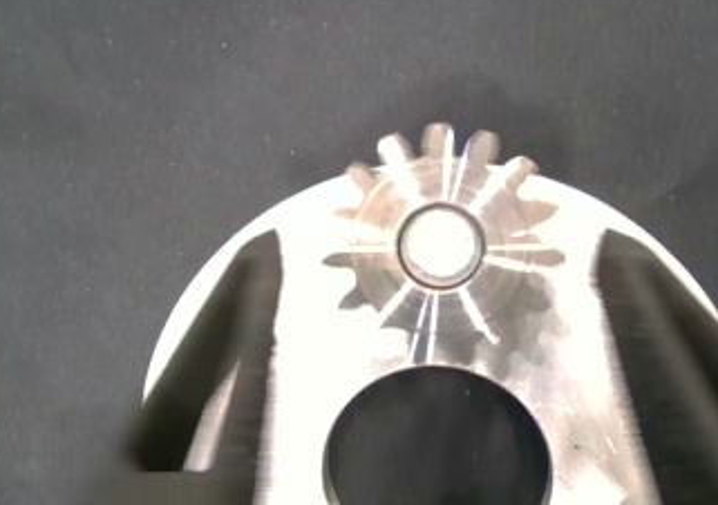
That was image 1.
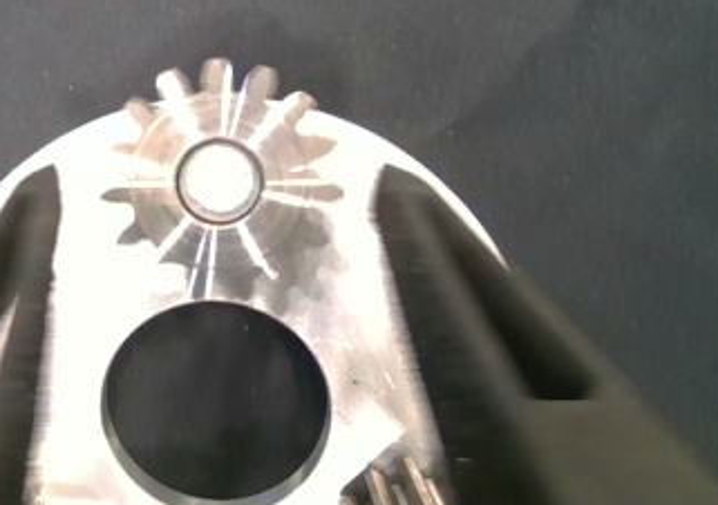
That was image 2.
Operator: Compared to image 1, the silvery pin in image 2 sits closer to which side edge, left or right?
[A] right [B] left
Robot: [B]
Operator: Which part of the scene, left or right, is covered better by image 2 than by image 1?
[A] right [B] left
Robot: [A]
